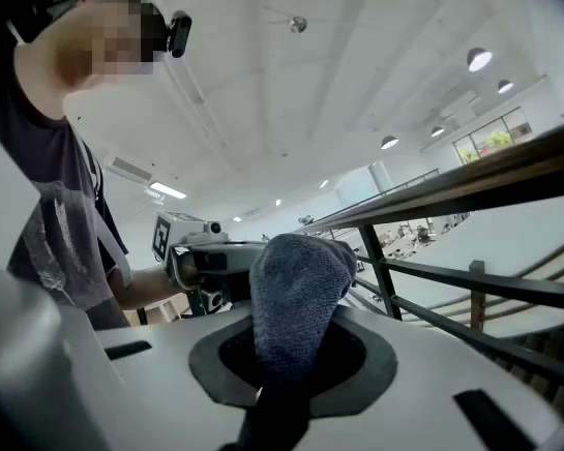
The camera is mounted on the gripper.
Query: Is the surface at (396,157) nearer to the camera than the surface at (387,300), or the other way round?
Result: Looking at the surface at (387,300) and the surface at (396,157), the camera sits closer to the surface at (387,300).
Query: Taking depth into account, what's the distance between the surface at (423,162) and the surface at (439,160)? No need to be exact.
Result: The real-world distance between the surface at (423,162) and the surface at (439,160) is approximately 75 centimetres.
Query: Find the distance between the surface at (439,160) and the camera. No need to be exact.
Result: In camera coordinates, the surface at (439,160) has a depth of 430 centimetres.
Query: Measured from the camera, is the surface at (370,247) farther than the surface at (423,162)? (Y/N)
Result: N.
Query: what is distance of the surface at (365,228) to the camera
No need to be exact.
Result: In camera coordinates, the surface at (365,228) has a depth of 54 centimetres.
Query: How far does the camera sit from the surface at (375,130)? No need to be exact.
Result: Seen from the camera, the surface at (375,130) lies at a depth of 405 centimetres.
